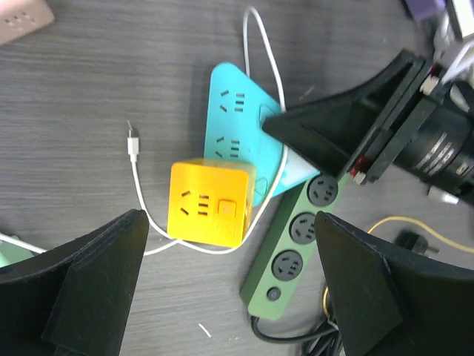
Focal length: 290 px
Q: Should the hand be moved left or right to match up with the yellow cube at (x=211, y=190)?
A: left
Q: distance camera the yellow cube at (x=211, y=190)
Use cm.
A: 21 cm
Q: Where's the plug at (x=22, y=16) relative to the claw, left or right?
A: left
